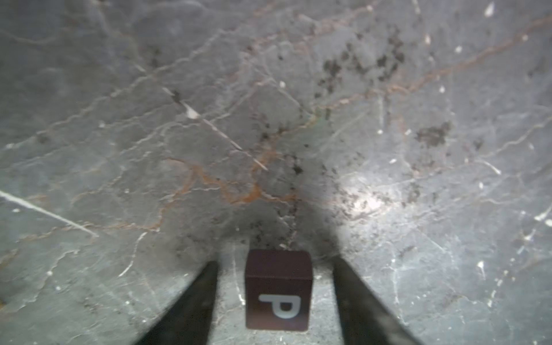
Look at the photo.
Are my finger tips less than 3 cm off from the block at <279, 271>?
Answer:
Yes.
